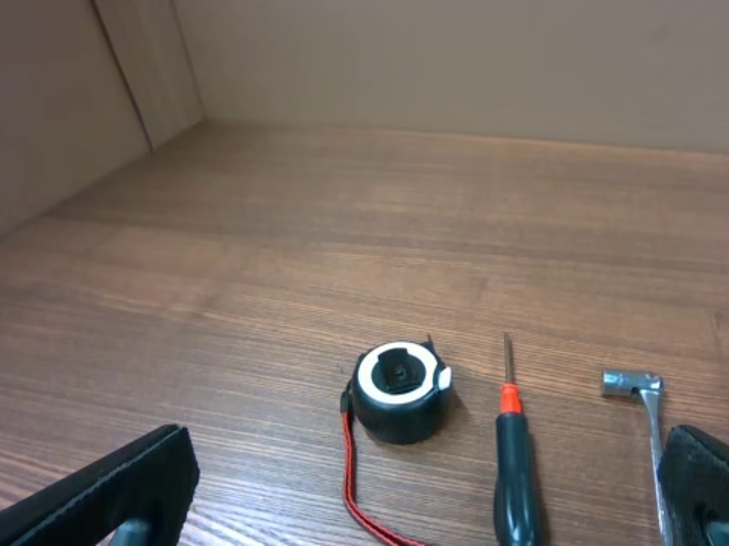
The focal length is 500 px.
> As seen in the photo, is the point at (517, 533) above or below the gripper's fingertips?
Below.
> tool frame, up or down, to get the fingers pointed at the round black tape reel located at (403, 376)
Down.
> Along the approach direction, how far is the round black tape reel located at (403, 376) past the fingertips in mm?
150 millimetres.
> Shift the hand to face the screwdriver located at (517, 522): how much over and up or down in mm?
38 millimetres right and 122 millimetres down.
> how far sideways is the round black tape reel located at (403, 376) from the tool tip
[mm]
16 millimetres left.
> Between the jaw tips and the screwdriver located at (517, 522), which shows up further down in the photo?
The screwdriver located at (517, 522).
